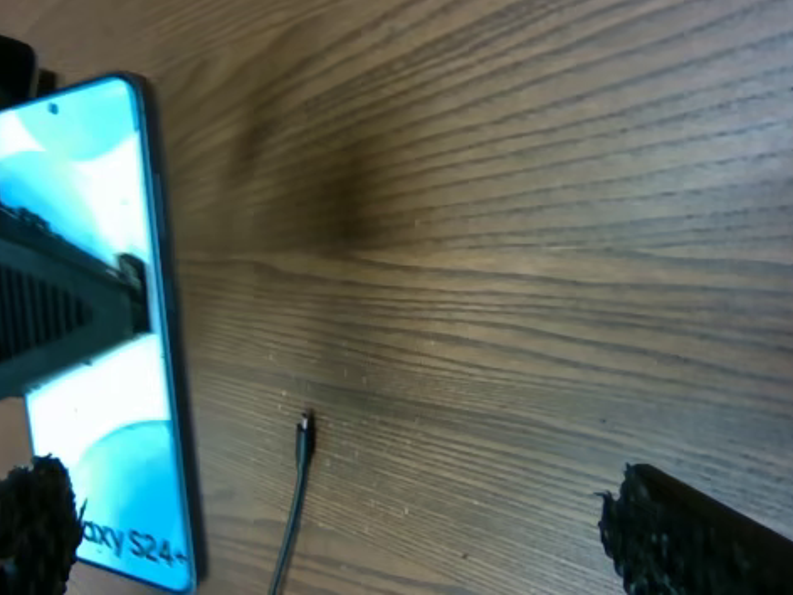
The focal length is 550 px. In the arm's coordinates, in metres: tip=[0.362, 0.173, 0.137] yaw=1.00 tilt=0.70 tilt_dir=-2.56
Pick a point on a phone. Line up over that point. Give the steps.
Phone: pixel (71, 142)
Spot straight below the gripper: (593, 332)
Offset right in the image ~ -0.116 m
Offset up in the image ~ 0.067 m
Image right, in the arm's axes = (cos(yaw), sin(yaw)) = (cos(1.00), sin(1.00)) = (0.540, 0.841)
Image up, in the arm's axes = (-sin(yaw), cos(yaw)) = (-0.841, 0.540)
Move = offset right * image right + offset up * image up = -0.116 * (0.540, 0.841) + 0.067 * (-0.841, 0.540) = (-0.119, -0.061) m
Target = tip + move = (0.362, 0.173) + (-0.119, -0.061) = (0.243, 0.112) m
Distance to move = sqrt((-0.119)**2 + (-0.061)**2) = 0.134 m
Lined up before moving (within 0.02 m)? 0.134 >= 0.02, so no
